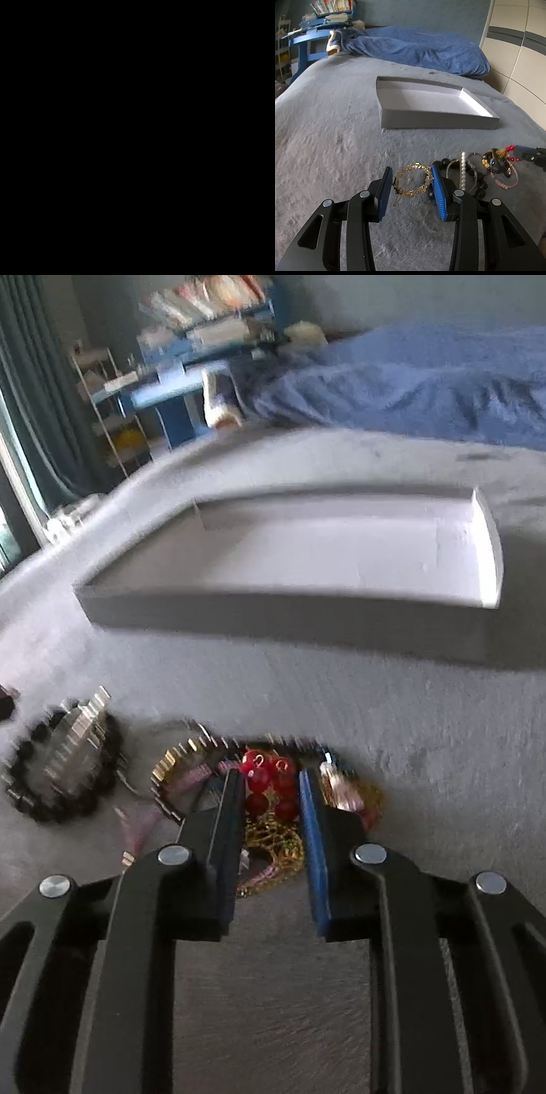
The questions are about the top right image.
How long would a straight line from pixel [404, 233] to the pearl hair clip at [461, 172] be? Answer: about 10 centimeters
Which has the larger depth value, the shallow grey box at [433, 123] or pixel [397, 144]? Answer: the shallow grey box at [433, 123]
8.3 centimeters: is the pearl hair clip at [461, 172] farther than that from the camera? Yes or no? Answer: yes
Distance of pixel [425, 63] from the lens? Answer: about 88 centimeters
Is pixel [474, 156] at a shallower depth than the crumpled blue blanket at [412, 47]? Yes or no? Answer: yes
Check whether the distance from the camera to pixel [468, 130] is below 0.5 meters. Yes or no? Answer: yes
